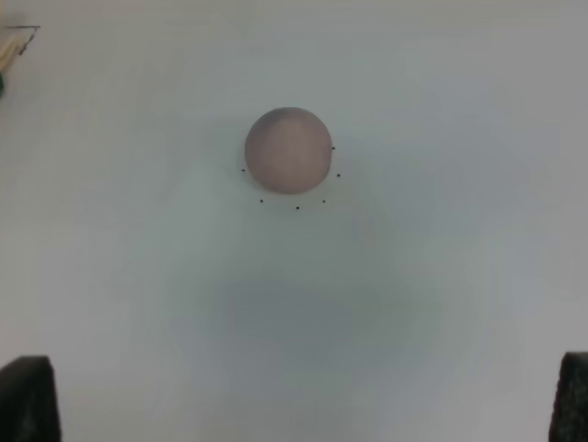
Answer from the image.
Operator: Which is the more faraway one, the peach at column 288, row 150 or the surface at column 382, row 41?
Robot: surface at column 382, row 41
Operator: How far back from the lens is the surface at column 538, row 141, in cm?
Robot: 51.8
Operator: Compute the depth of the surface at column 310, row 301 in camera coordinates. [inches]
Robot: 17.2
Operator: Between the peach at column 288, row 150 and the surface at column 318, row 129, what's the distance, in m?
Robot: 0.029
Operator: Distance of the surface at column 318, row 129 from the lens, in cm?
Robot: 46.0
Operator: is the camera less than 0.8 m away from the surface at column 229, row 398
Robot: Yes
